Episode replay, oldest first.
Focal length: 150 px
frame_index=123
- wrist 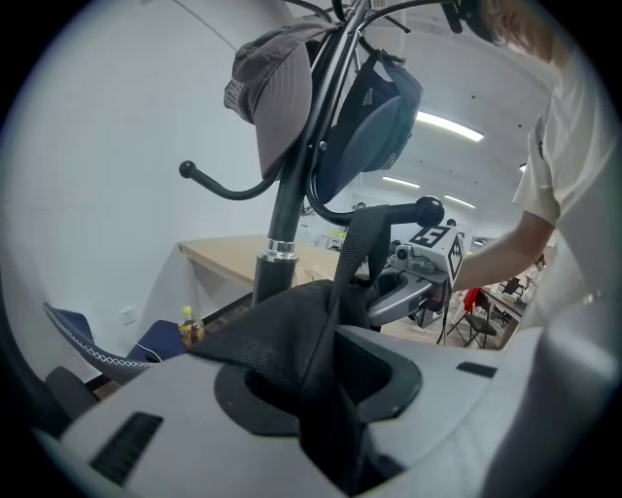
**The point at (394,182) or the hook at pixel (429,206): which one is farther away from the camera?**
When the point at (394,182) and the hook at pixel (429,206) are compared by camera distance, the farther is the point at (394,182).

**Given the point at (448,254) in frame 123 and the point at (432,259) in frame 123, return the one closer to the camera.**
Between the point at (448,254) in frame 123 and the point at (432,259) in frame 123, the one more in the foreground is the point at (448,254) in frame 123.

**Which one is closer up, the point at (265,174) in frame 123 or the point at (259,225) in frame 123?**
Looking at the point at (265,174) in frame 123 and the point at (259,225) in frame 123, what sits nearer the lens is the point at (265,174) in frame 123.

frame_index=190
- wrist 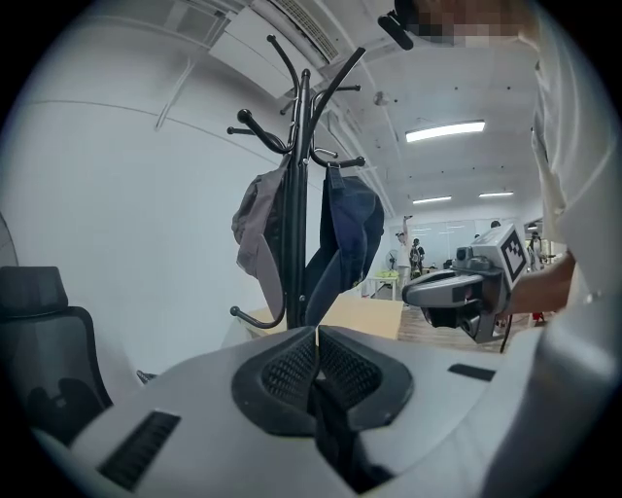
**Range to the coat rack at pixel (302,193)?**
From the viewpoint of this photo, the coat rack at pixel (302,193) is 241 mm away.

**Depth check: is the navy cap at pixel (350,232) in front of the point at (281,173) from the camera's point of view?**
Yes

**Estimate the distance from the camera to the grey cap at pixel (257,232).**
In camera coordinates, the grey cap at pixel (257,232) has a depth of 212 mm.

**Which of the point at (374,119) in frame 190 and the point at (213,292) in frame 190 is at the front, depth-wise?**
Checking the point at (374,119) in frame 190 against the point at (213,292) in frame 190, the one with less depth is the point at (213,292) in frame 190.

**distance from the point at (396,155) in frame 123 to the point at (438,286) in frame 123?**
A string stretched from the point at (396,155) in frame 123 to the point at (438,286) in frame 123 would measure 185 mm.

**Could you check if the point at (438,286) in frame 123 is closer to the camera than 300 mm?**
Yes

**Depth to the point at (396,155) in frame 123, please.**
The range from the camera to the point at (396,155) in frame 123 is 162 mm.

